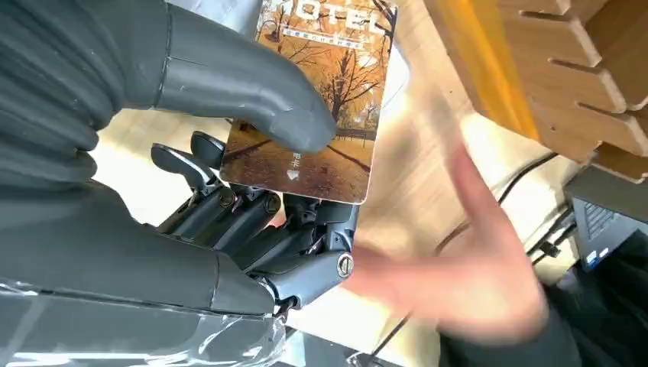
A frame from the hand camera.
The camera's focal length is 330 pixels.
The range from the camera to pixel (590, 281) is 0.561 m.
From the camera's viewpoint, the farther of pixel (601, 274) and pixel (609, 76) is pixel (601, 274).
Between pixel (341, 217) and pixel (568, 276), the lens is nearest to pixel (341, 217).
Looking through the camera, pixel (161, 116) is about 0.181 m away.
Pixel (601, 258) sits 0.518 m from the camera.
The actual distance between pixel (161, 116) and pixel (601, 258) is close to 0.645 m.
